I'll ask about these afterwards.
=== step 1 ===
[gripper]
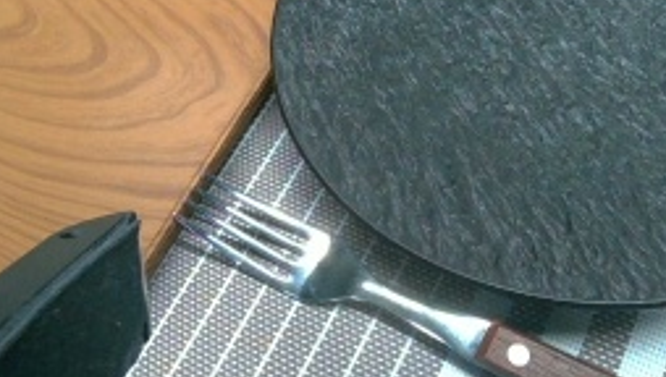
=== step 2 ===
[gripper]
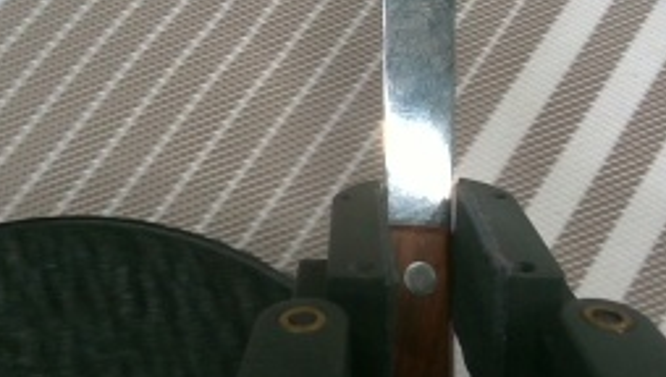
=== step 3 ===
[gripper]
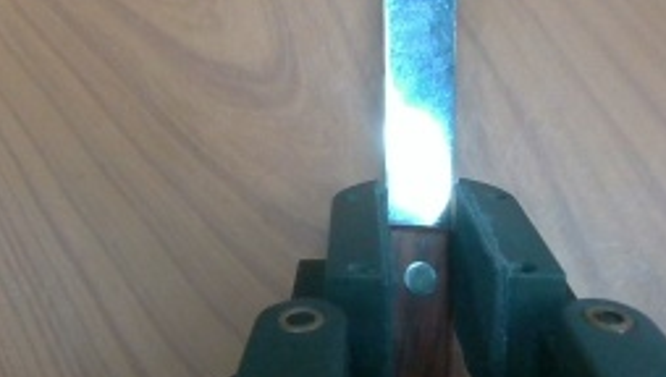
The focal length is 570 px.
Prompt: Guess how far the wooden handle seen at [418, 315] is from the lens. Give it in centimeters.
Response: ~8.9 centimetres

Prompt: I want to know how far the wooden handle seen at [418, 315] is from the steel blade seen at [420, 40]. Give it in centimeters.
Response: ~4.6 centimetres

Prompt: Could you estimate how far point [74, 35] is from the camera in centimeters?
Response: ~13.7 centimetres

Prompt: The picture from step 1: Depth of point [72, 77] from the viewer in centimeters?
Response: ~24.5 centimetres

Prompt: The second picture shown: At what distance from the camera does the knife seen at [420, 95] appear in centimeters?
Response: ~9.4 centimetres

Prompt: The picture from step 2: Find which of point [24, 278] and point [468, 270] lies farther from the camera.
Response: point [24, 278]

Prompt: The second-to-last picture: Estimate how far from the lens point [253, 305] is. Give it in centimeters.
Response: ~13.5 centimetres

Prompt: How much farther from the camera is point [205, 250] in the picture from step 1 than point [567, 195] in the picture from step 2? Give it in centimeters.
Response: 4.6 centimetres

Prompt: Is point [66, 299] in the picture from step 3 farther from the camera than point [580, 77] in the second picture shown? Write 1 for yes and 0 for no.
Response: 0

